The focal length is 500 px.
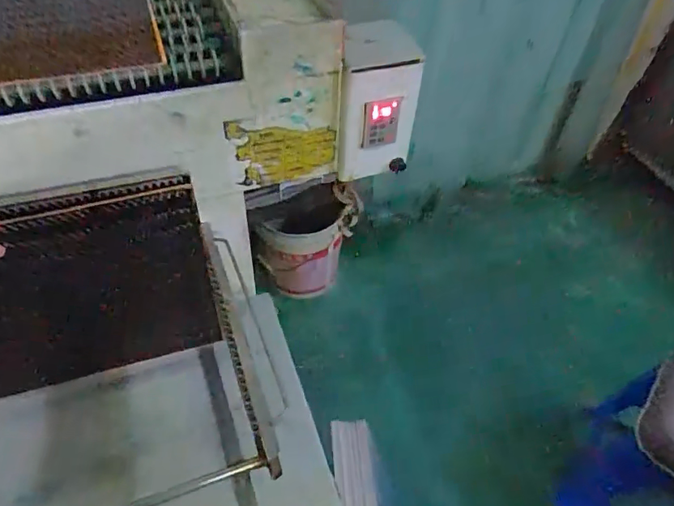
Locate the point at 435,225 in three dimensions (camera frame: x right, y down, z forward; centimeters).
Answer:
(31.5, -8.9, 159.3)

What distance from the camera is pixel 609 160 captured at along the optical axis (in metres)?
1.329

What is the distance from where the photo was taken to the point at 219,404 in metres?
0.872

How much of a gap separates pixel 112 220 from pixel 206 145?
0.167m

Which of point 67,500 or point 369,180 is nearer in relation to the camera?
point 67,500

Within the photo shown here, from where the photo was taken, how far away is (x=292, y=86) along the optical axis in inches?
27.42

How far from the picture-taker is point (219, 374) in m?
0.899

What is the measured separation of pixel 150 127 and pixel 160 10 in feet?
0.837

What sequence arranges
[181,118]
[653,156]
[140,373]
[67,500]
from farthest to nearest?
[653,156]
[140,373]
[67,500]
[181,118]

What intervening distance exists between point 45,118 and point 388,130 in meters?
0.467

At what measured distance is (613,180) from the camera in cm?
132.4

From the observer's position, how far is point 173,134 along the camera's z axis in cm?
69.3

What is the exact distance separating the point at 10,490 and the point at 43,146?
1.703 ft

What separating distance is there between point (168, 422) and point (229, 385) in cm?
11.9

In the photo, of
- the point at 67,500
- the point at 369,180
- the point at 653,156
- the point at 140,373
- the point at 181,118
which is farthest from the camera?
the point at 369,180

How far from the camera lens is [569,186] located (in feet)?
4.563

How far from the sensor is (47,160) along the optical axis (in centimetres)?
66.3

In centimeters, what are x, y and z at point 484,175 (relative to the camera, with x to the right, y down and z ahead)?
(44.1, -23.2, 149.4)

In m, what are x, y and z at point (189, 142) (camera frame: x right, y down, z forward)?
(-0.210, -0.157, 0.709)

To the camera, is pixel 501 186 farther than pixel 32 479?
Yes

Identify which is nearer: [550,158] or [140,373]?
[140,373]

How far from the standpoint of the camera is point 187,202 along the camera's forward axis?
672 mm

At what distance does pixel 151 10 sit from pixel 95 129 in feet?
0.862
